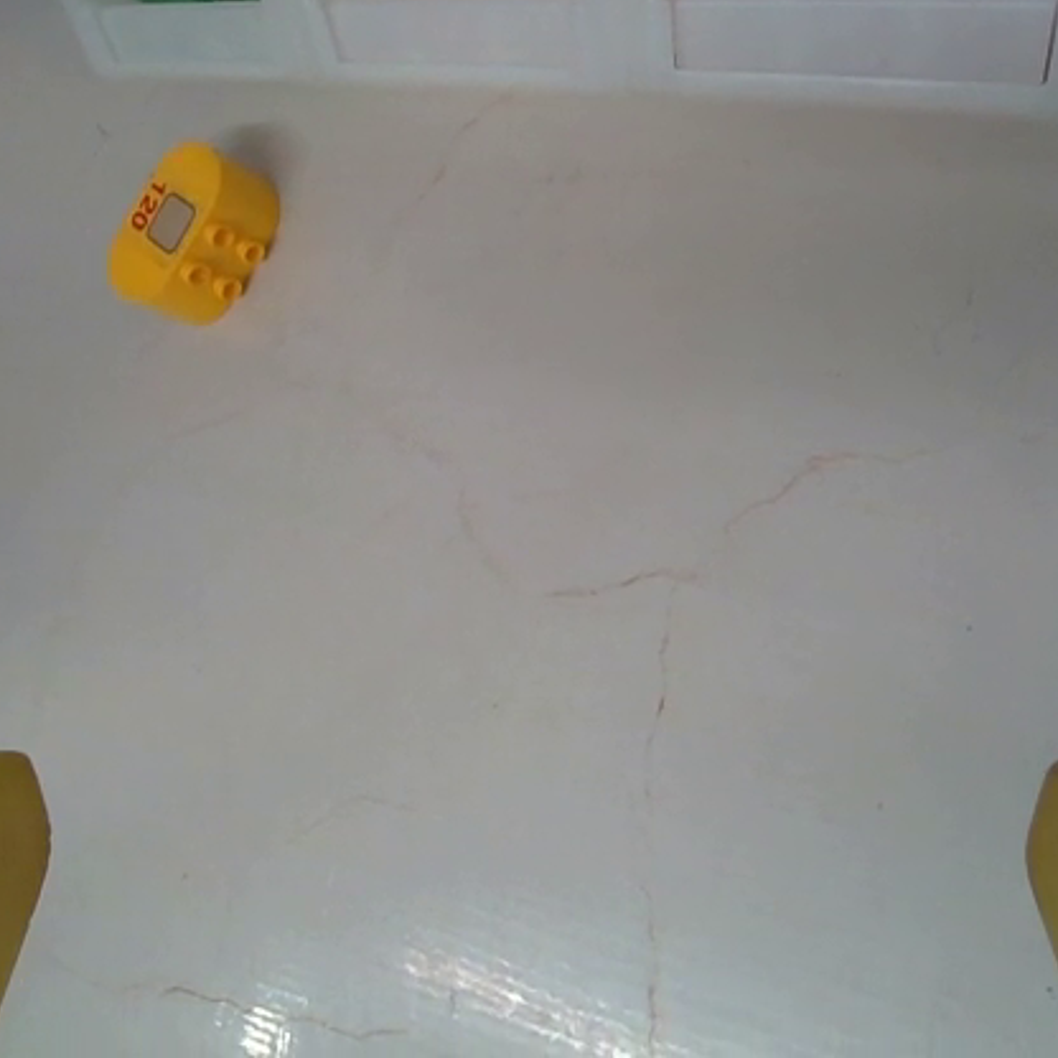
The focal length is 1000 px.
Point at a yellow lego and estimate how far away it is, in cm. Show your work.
Location: (199, 232)
Edge pixels: (154, 307), (239, 165)
Size in pixels = √((239 - 154)² + (307 - 165)²) = 165 px
True size ≈ 5.9 cm
Distance = focal length × true size / size in pixels = 1000 × 5.9 / 165 = 35.8 cm
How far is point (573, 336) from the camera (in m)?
0.305
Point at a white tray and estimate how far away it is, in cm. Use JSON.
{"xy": [616, 8], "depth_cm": 26.2}
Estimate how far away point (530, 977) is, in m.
0.273
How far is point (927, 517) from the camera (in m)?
0.247
